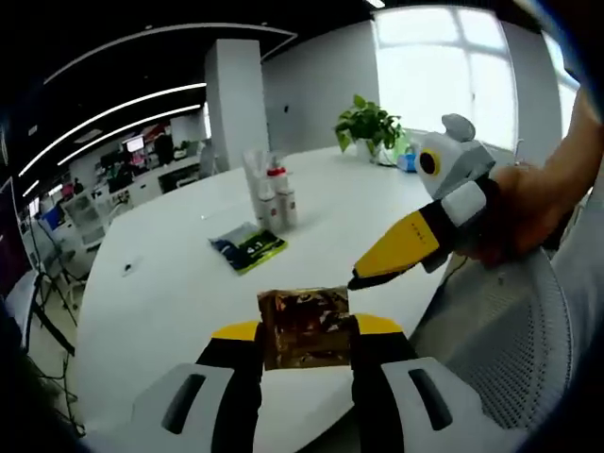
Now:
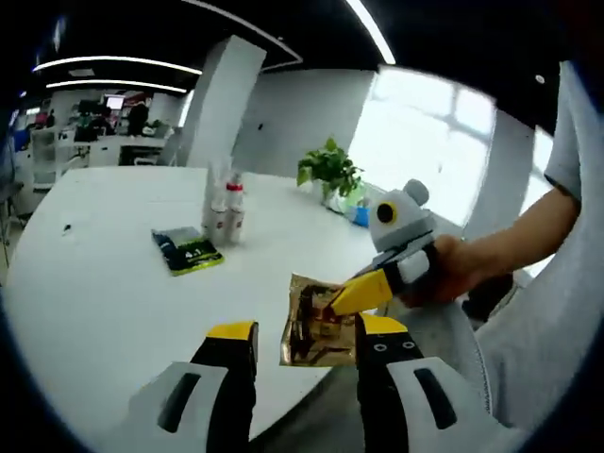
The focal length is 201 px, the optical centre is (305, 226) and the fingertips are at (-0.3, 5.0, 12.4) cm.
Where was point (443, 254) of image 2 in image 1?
[507, 188]
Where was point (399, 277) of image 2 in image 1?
[448, 220]
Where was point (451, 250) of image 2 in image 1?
[517, 182]
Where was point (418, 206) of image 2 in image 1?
[461, 143]
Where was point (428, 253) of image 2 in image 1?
[484, 186]
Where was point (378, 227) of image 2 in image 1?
[426, 178]
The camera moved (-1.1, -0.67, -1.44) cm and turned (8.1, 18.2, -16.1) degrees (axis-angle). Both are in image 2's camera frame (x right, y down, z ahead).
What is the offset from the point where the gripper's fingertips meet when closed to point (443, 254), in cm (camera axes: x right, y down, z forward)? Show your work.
In image 1: (507, 188)
Lens distortion: too large to triangulate
Estimated depth ≈ 18.4 cm
Right of the camera ≈ 15.3 cm
Down from the camera ≈ 3.1 cm
From the fingertips = (right, down, depth) - fingertips = (15.3, 3.1, 18.4) - (-0.3, 5.0, 12.4) = (15.6, -1.9, 6.0) cm
Between the fingers? no
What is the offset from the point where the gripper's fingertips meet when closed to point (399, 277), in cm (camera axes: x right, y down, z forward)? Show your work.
In image 1: (448, 220)
Lens distortion: too large to triangulate
Estimated depth ≈ 14.7 cm
Right of the camera ≈ 7.7 cm
Down from the camera ≈ 4.2 cm
From the fingertips = (right, down, depth) - fingertips = (7.7, 4.2, 14.7) - (-0.3, 5.0, 12.4) = (8.0, -0.8, 2.3) cm
Between the fingers? no
